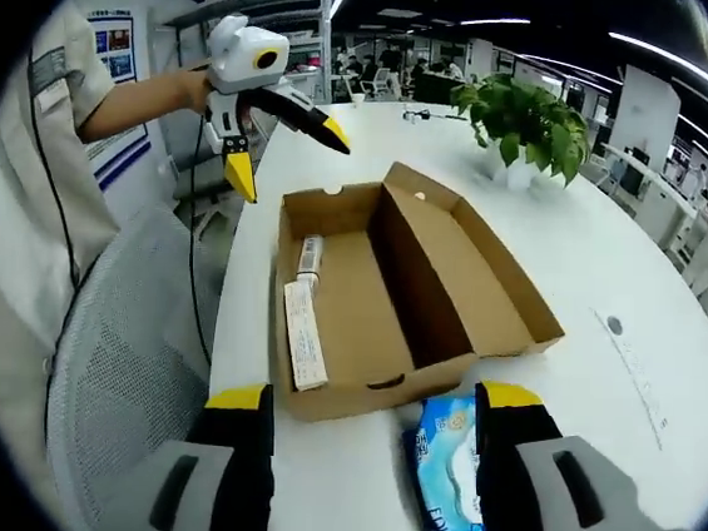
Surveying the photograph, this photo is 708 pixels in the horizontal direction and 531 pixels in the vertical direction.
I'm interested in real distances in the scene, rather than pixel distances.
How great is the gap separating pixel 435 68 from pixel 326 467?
6520 millimetres

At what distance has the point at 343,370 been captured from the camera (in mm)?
269

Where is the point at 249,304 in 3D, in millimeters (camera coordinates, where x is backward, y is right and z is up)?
(-340, -143, -53)

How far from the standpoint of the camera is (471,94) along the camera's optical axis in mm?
495

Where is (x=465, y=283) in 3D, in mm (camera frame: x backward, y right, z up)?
(-266, 120, -19)

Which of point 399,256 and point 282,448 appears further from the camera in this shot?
point 399,256

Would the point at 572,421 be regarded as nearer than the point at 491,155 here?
Yes

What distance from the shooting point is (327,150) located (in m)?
0.745

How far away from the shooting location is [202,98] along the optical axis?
0.211 metres

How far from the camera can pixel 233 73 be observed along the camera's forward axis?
0.184m

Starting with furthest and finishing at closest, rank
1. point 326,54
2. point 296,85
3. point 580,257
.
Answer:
1. point 296,85
2. point 326,54
3. point 580,257

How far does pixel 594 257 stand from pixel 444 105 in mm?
1479

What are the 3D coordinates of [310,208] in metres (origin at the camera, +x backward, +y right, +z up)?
(-0.391, -0.067, 0.086)

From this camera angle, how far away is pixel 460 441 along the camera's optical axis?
0.565 ft

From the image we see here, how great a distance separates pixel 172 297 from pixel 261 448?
1.052 ft

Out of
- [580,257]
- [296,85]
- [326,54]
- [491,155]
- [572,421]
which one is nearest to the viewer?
[572,421]

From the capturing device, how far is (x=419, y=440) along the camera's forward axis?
0.174m

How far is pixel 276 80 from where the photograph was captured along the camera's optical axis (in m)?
0.234

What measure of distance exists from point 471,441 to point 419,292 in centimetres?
17.0

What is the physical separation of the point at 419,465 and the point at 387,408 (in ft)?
0.260

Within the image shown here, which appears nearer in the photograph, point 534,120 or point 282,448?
point 282,448

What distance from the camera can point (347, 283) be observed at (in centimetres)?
35.9

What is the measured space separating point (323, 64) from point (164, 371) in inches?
88.67
